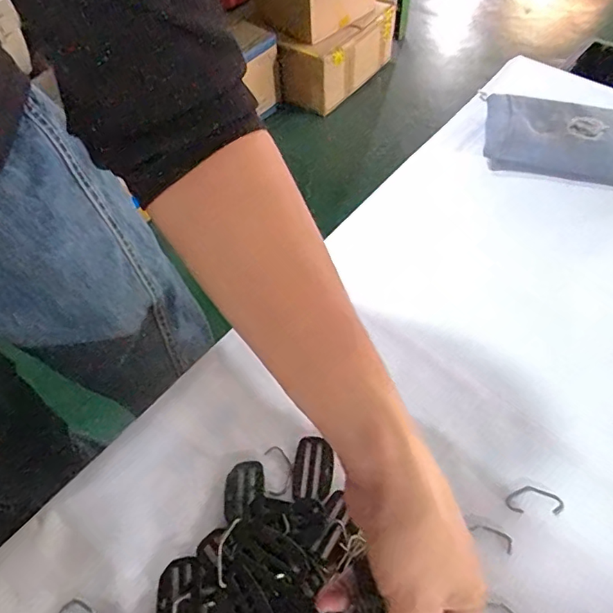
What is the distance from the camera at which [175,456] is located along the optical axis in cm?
39.1

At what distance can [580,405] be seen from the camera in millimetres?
397

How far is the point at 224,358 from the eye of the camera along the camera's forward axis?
43.2 cm

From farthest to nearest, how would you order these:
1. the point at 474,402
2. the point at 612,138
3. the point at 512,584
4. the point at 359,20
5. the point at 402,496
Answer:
the point at 359,20 > the point at 612,138 > the point at 474,402 > the point at 512,584 > the point at 402,496

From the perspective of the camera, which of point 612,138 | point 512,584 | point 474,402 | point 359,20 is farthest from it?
point 359,20

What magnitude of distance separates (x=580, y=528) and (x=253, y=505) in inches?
8.62

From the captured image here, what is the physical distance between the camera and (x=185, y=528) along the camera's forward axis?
364 mm

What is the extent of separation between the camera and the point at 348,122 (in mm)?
1586

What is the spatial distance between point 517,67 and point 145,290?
59.0 centimetres

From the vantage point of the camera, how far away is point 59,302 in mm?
414

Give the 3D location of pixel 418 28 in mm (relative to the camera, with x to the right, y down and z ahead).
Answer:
(430, -1072, 1920)

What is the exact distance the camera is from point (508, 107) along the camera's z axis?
56.7cm

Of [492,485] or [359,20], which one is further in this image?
[359,20]

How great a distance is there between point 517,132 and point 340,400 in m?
0.437

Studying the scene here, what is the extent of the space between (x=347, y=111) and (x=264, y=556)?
1.496 metres

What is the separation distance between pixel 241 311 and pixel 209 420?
0.523ft

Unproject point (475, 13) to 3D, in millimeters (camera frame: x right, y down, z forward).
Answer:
(769, -1333, 2254)

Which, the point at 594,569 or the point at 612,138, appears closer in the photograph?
the point at 594,569

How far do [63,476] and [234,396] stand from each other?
0.247 metres

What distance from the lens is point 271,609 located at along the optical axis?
0.324 m

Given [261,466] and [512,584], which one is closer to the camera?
[512,584]

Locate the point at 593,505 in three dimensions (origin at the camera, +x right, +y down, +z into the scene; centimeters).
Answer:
(19.7, 13.6, 35.9)

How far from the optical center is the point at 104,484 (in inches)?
14.95
